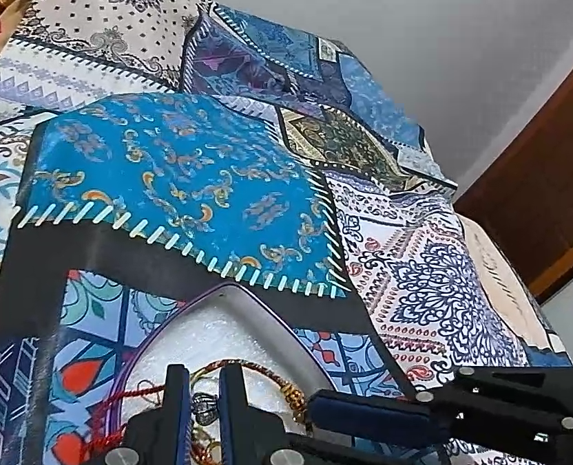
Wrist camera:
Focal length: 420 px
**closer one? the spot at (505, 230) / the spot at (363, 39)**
spot at (363, 39)

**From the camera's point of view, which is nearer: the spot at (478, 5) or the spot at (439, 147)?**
spot at (478, 5)

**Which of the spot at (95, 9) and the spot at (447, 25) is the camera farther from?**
spot at (447, 25)

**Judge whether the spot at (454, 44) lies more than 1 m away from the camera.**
yes

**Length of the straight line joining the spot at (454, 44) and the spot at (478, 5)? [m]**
0.23

